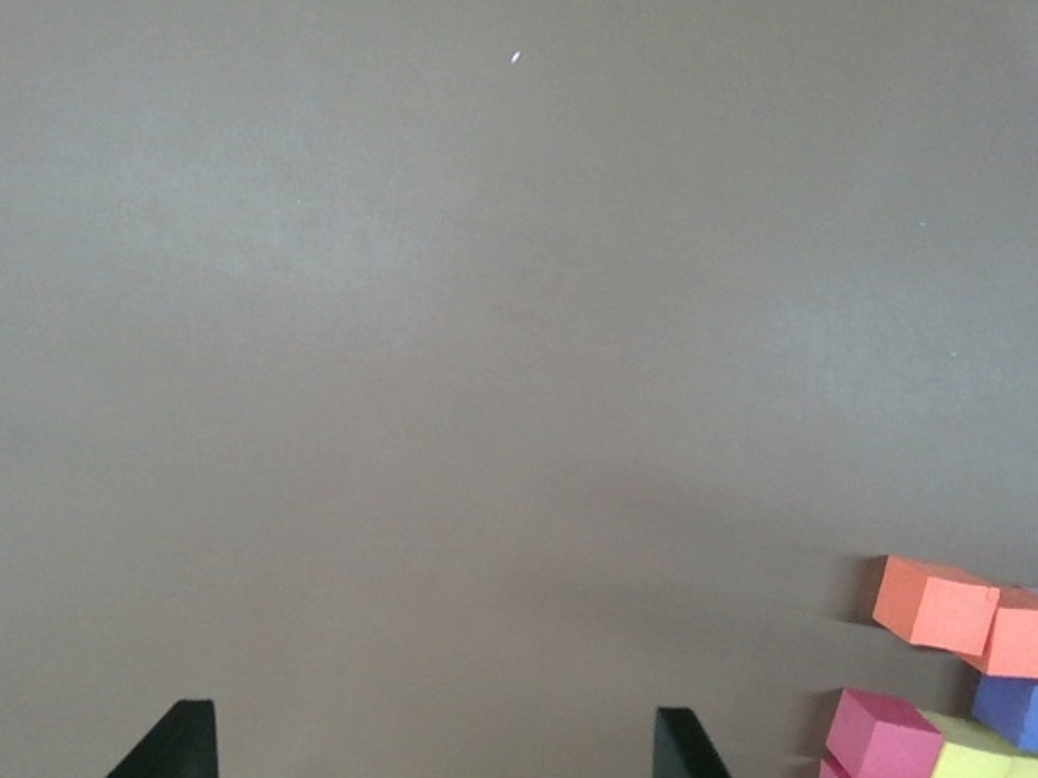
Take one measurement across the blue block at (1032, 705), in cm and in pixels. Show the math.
Real size ≈ 6.0 cm
Edge pixels: (1030, 749), (1034, 680)
Apparent size = √((1034 − 1030)² + (749 − 680)²) = 69 px
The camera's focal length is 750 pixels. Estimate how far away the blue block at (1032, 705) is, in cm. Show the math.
Depth = focal length × real size ÷ apparent size = 750 × 6.0 ÷ 69 = 65.2 cm
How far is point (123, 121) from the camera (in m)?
0.597
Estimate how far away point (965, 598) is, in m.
0.597
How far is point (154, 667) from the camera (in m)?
0.674
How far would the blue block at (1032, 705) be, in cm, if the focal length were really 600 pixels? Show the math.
Depth = focal length × real size ÷ apparent size = 600 × 6.0 ÷ 69 = 52.2 cm
